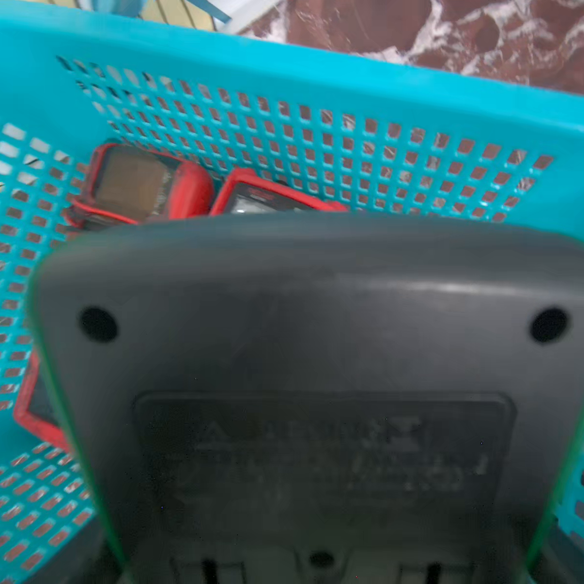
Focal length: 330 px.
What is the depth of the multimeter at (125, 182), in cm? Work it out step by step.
Actual span: about 8.6 cm
Edge pixels: (81, 189), (207, 172)
Span in pixels = sqrt((207 - 81)^2 + (189 - 172)^2) = 127 px
Distance = focal length * actual span / span in pixels = 330 * 8.6 / 127 = 22.3 cm
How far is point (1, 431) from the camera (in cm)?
20.7
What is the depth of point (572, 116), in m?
0.129
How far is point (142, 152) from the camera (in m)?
0.215
